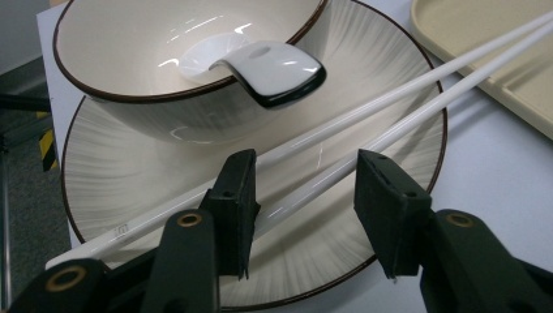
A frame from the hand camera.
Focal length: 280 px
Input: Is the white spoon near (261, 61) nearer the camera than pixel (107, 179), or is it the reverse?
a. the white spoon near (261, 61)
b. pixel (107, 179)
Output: a
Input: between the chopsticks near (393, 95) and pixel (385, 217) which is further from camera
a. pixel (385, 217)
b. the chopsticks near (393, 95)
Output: b
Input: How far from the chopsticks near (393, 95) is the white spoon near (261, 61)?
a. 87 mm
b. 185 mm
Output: a
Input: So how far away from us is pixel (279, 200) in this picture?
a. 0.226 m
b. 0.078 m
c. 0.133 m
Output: c
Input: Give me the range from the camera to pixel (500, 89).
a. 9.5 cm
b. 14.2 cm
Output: b
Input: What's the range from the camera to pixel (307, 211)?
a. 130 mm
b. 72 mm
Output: a
